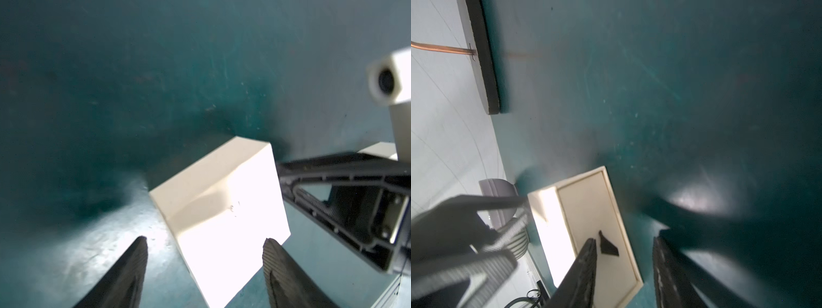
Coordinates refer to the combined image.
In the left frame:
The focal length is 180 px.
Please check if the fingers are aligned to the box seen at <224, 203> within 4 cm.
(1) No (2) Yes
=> 2
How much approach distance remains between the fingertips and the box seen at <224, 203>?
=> 1.7 cm
